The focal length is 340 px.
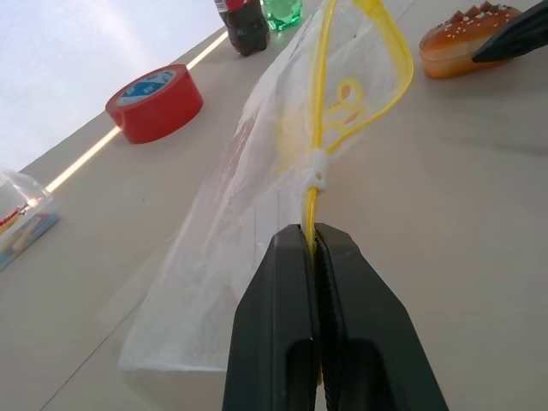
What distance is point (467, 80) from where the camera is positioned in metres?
0.272

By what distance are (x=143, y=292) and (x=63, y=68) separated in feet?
1.977

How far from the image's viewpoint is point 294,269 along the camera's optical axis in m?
0.072

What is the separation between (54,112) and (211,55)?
1.073 feet

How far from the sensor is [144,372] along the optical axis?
179mm

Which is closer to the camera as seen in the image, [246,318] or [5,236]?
[246,318]

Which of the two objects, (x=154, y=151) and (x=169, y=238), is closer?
(x=169, y=238)

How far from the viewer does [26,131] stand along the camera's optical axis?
62.6cm

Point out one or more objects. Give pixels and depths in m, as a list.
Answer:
- thin yellow strip (318, 128): 0.112 m

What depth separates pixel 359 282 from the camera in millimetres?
69

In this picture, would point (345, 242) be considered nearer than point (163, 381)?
Yes

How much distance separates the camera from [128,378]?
0.592 ft

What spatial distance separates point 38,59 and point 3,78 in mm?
65

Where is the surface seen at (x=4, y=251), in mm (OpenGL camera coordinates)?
(-253, -41, -313)

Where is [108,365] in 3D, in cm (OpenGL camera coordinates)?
(-9.6, -9.1, -19.3)

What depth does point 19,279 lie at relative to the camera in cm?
29.3

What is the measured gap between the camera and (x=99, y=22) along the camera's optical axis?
648mm

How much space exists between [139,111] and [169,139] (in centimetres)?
4.5
